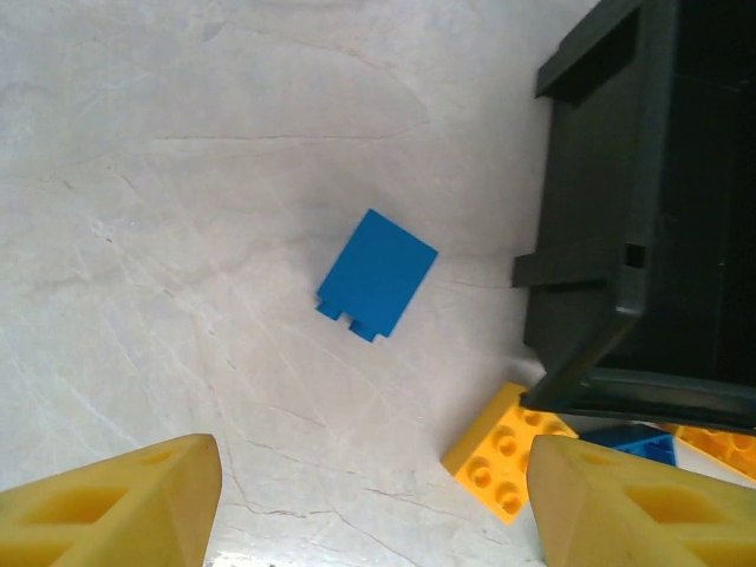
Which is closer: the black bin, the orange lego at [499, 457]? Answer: The black bin.
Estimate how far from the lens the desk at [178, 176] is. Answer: Approx. 19.5 cm.
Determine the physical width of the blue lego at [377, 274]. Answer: Approx. 3.1 cm.
